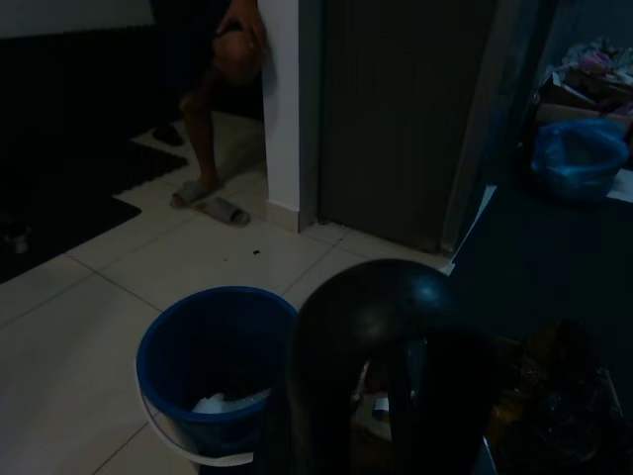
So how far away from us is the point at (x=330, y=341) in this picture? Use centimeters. ~6.7 centimeters
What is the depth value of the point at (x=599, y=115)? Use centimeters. ~158.0 centimeters
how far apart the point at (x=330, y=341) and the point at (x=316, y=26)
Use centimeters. ~121.7 centimeters
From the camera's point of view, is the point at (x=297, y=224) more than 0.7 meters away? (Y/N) Y
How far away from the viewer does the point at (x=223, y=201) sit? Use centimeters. ~150.6 centimeters
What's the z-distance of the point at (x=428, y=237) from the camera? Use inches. ~51.4 inches
